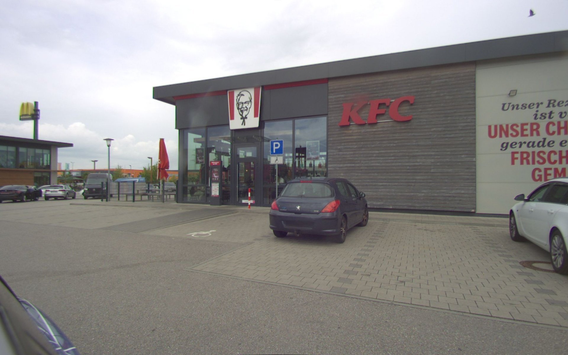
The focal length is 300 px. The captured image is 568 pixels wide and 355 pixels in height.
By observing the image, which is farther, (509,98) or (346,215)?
(509,98)

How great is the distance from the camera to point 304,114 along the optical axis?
12.9 m

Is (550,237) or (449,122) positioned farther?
(449,122)

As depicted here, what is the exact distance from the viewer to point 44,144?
2131 inches

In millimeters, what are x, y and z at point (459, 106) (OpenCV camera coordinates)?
(6533, -2460, 10727)

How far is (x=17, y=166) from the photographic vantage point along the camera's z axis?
51.7 metres

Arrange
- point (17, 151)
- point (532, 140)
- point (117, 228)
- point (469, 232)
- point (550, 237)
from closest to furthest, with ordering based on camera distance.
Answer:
point (550, 237) < point (469, 232) < point (117, 228) < point (532, 140) < point (17, 151)

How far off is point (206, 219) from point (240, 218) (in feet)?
3.96

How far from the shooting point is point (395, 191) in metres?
11.6

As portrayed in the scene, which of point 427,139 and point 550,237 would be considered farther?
point 427,139

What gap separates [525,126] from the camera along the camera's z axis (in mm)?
10008

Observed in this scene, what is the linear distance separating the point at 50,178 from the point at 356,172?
64.6 m

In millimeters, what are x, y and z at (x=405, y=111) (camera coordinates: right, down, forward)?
(4913, -2451, 11504)

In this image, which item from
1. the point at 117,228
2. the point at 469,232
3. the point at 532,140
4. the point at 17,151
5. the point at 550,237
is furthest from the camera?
the point at 17,151

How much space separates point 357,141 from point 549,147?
6.22 m

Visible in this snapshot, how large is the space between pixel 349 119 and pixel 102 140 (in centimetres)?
1622

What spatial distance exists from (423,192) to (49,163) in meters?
67.1

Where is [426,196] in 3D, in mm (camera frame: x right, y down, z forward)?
(5532, 748, 11153)

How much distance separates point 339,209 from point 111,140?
732 inches

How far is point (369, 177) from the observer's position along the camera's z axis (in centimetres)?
1204

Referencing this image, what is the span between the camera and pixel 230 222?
9.93m

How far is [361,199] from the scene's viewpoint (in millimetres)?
8528

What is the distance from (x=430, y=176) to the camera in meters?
11.1
